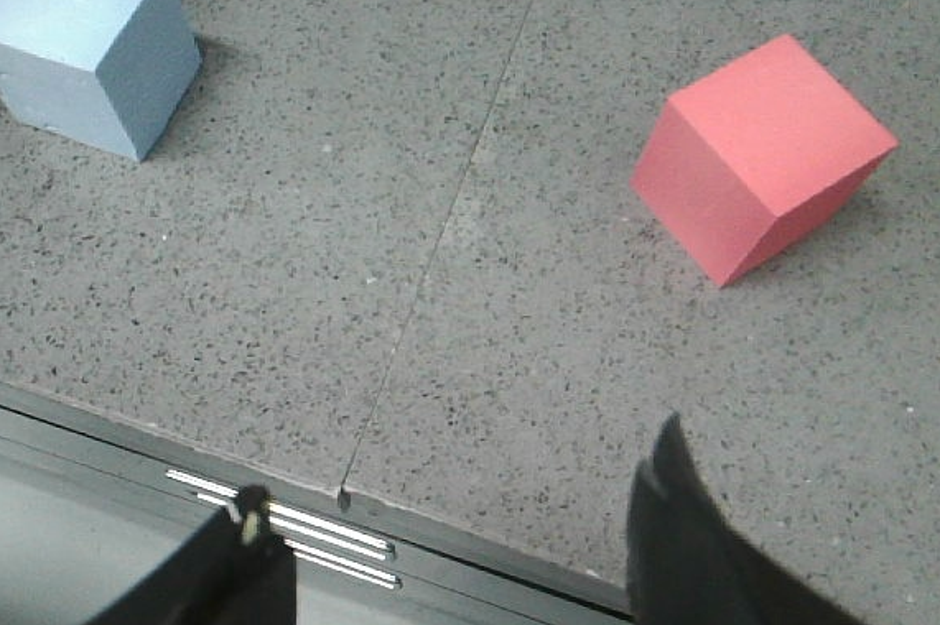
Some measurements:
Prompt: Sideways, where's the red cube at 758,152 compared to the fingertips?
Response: 0.111 meters to the right

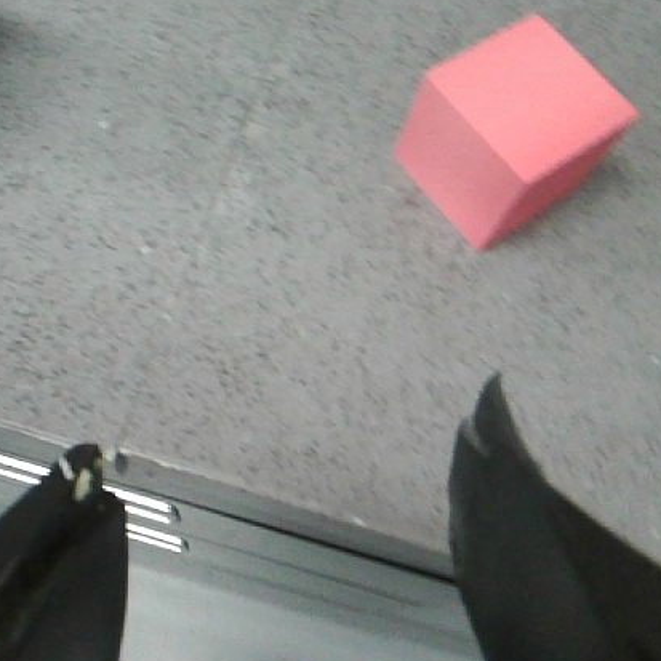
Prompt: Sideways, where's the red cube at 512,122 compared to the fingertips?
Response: 0.090 meters to the right

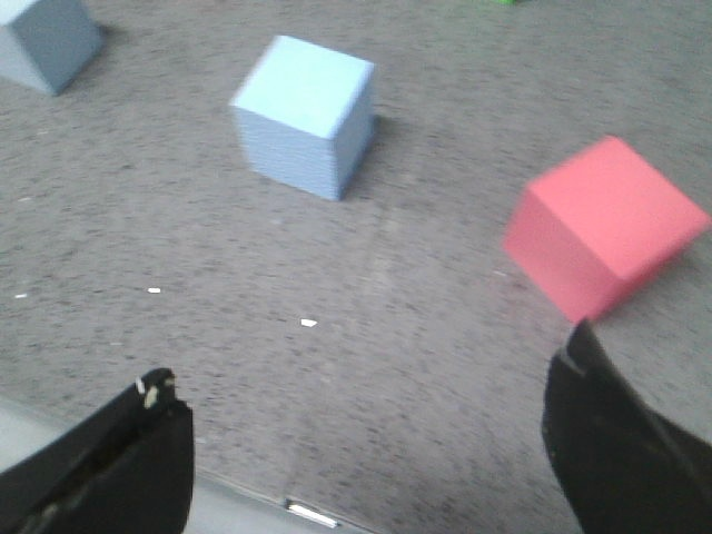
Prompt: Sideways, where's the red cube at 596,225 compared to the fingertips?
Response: 0.111 meters to the right

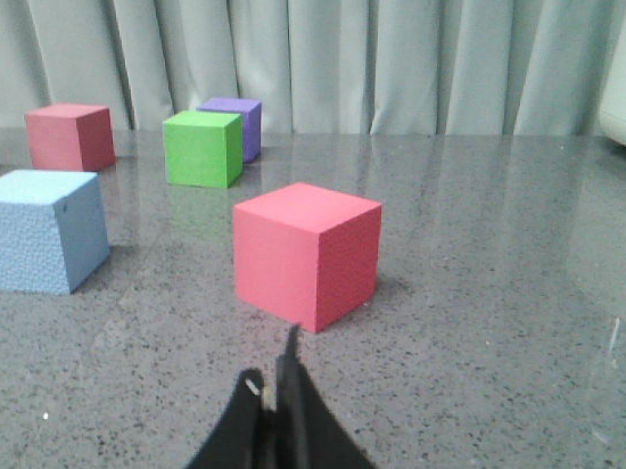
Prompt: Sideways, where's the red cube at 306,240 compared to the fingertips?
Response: 0.018 meters to the right

